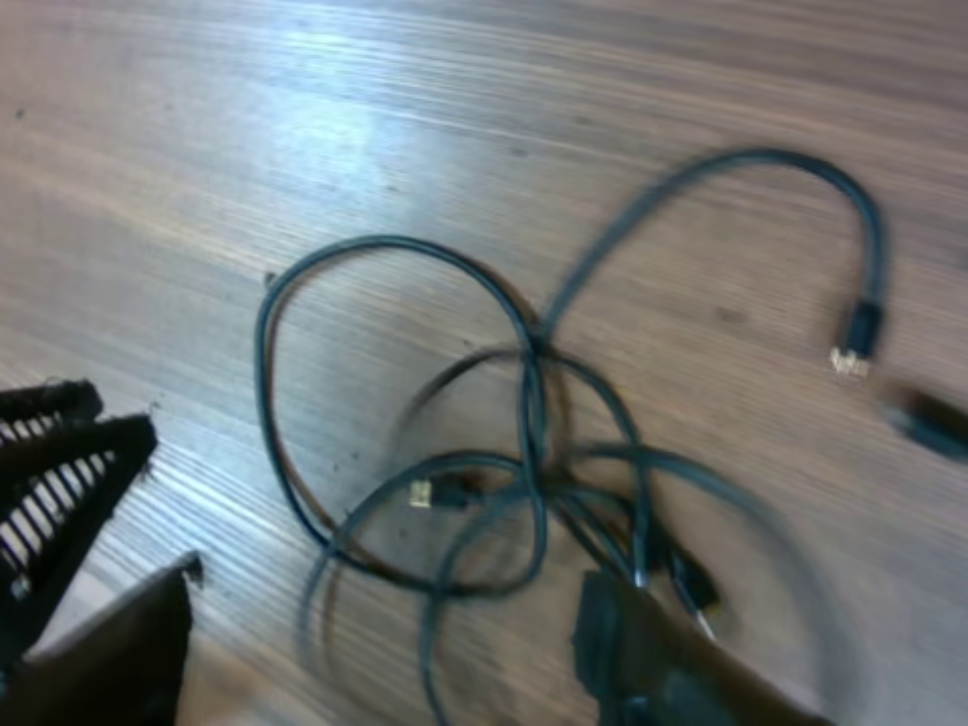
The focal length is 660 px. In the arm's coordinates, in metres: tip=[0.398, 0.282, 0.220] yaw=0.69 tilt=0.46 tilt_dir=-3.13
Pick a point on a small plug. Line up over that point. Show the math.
Small plug: at (854, 351)
Where the gripper would land: (573, 371)
Gap right in the image ~ 0.109 m
Gap up in the image ~ 0.016 m
Image right, in the arm's axes = (cos(yaw), sin(yaw)) = (cos(0.69), sin(0.69)) = (0.771, 0.637)
Image up, in the arm's axes = (-sin(yaw), cos(yaw)) = (-0.637, 0.771)
Move = gap right * image right + gap up * image up = 0.109 * (0.771, 0.637) + 0.016 * (-0.637, 0.771) = (0.074, 0.082) m
New position = tip + move = (0.398, 0.282) + (0.074, 0.082) = (0.472, 0.364) m
Distance to move = sqrt(0.074**2 + 0.082**2) = 0.110 m
Lined up already (within 0.02 m)? 0.110 >= 0.02, so no
